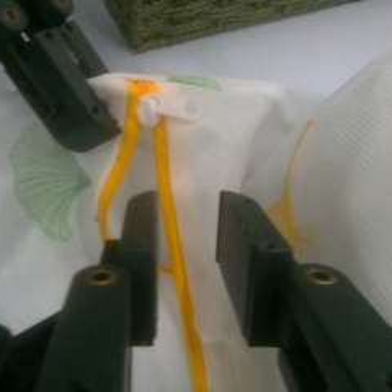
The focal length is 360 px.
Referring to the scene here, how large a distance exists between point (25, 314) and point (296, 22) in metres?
0.255

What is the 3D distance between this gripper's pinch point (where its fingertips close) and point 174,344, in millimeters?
60

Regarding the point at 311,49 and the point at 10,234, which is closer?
the point at 10,234

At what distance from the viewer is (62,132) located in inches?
4.72

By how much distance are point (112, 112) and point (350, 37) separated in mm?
219

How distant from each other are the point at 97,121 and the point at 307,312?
85mm

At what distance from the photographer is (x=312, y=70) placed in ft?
0.788

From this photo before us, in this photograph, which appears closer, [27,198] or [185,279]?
[185,279]

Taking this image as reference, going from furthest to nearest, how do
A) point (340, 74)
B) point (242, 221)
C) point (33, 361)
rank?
point (340, 74) > point (242, 221) > point (33, 361)

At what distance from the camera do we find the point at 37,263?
0.484 ft

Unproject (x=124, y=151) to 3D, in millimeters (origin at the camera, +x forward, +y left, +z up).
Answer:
(115, 24, 15)

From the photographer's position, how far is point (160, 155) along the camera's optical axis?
10.9cm

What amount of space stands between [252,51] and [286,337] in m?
0.209

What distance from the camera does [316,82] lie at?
23.5 cm

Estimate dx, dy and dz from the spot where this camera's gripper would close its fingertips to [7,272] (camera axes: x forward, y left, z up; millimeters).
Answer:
(31, 77, -26)

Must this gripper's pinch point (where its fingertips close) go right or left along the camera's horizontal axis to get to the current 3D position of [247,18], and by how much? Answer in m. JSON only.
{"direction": "right", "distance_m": 0.037}

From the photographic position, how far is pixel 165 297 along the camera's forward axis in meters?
0.146

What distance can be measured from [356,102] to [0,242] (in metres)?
0.149

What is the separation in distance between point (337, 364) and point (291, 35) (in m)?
0.248

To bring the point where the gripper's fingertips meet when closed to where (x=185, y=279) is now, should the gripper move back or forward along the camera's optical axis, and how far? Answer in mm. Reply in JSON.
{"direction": "forward", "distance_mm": 23}

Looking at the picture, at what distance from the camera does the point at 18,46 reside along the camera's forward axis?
4.23 inches

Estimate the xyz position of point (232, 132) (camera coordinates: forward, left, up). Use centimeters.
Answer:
(11.6, -1.1, 2.0)

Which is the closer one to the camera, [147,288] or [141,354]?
[147,288]

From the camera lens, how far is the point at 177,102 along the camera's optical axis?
0.342 ft

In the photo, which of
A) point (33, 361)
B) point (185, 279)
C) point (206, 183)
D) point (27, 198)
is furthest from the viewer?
point (27, 198)

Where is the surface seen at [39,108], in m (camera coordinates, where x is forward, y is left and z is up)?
(0.117, 0.054, 0.030)

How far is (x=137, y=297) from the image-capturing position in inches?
2.70
